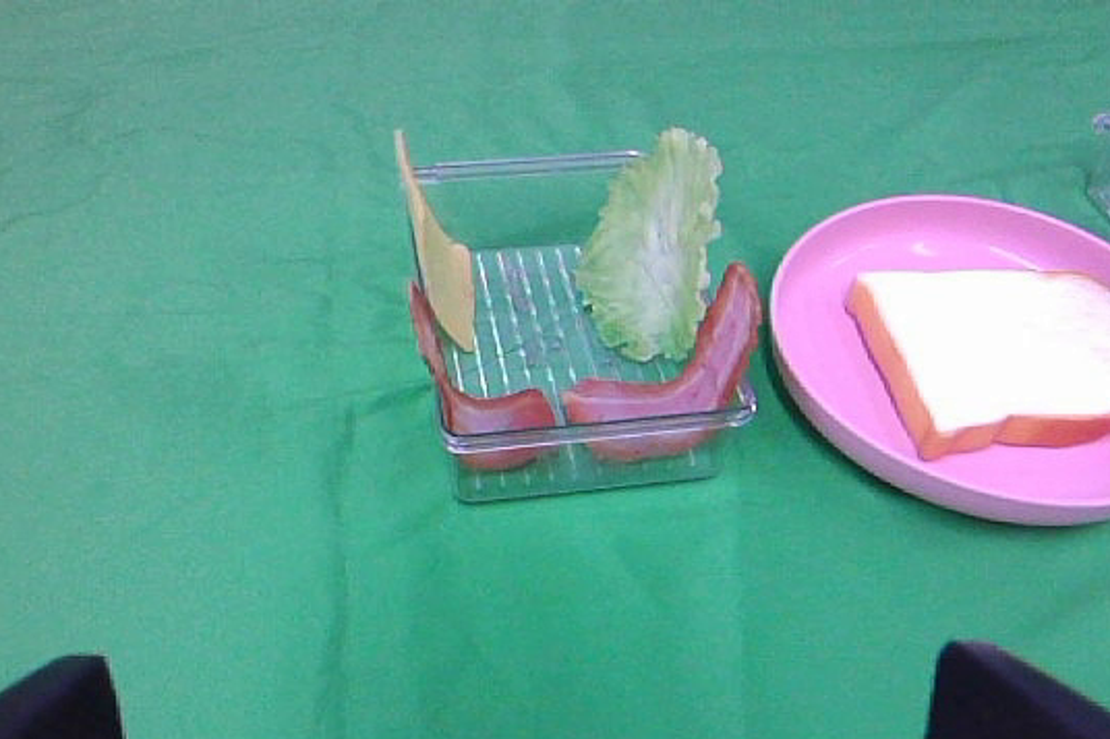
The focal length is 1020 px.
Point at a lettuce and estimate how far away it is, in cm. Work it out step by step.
Pixel: (643, 274)
Endpoints: (628, 356), (671, 128)
Span in pixels = √((671 - 628)² + (356 - 128)²) = 232 px
True span ≈ 11.0 cm
Depth = focal length · true span / span in pixels = 1020 · 11.0 / 232 = 48.4 cm
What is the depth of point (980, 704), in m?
0.108
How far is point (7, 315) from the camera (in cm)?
51.2
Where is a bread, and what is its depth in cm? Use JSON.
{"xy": [1015, 357], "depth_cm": 48.4}
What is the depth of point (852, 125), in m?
0.655
